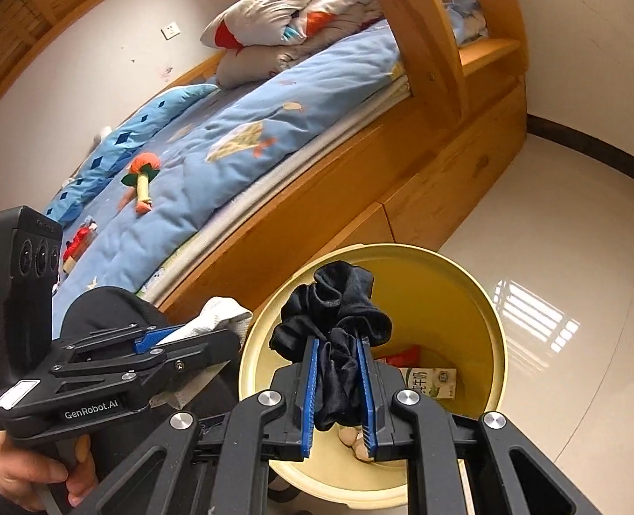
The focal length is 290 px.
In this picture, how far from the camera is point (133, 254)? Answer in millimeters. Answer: 344
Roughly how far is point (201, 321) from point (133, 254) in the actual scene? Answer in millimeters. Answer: 277
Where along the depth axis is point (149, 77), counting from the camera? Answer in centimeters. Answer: 112.0
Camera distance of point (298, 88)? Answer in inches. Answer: 17.3
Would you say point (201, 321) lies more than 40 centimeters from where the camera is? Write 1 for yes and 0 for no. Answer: 0
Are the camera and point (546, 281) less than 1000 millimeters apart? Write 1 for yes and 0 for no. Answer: 1
